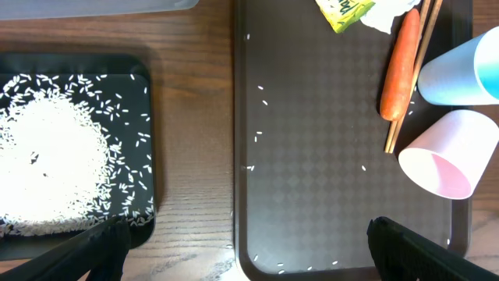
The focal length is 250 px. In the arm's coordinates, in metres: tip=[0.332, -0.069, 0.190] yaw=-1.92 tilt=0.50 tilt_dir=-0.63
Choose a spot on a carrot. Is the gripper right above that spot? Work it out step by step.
Carrot: at (395, 96)
Going straight down, the gripper lands at: (224, 174)
Gap right in the picture ≈ 0.192 m
Gap up in the picture ≈ 0.091 m
Picture right, in the arm's axes = (cos(yaw), sin(yaw)) = (cos(-1.92), sin(-1.92)) = (-0.342, -0.940)
Picture up, in the arm's axes = (-sin(yaw), cos(yaw)) = (0.940, -0.342)
Move = gap right × picture right + gap up × picture up = 0.192 × (-0.342, -0.940) + 0.091 × (0.940, -0.342) = (0.020, -0.212) m
New position = tip + move = (0.332, -0.069) + (0.020, -0.212) = (0.352, -0.281) m
Length of the move = √(0.020² + (-0.212)²) = 0.213 m
Lined up (within 0.02 m)? 0.213 ≥ 0.02, so no
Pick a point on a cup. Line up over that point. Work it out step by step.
Cup: at (458, 143)
Going straight down, the gripper lands at: (224, 174)
Gap right in the picture ≈ 0.234 m
Gap up in the picture ≈ 0.037 m
Picture right, in the arm's axes = (cos(yaw), sin(yaw)) = (cos(-1.92), sin(-1.92)) = (-0.342, -0.940)
Picture up, in the arm's axes = (-sin(yaw), cos(yaw)) = (0.940, -0.342)
Move = gap right × picture right + gap up × picture up = 0.234 × (-0.342, -0.940) + 0.037 × (0.940, -0.342) = (-0.045, -0.233) m
New position = tip + move = (0.332, -0.069) + (-0.045, -0.233) = (0.287, -0.302) m
Length of the move = √((-0.045)² + (-0.233)²) = 0.237 m
Lined up already (within 0.02 m)? 0.237 ≥ 0.02, so no
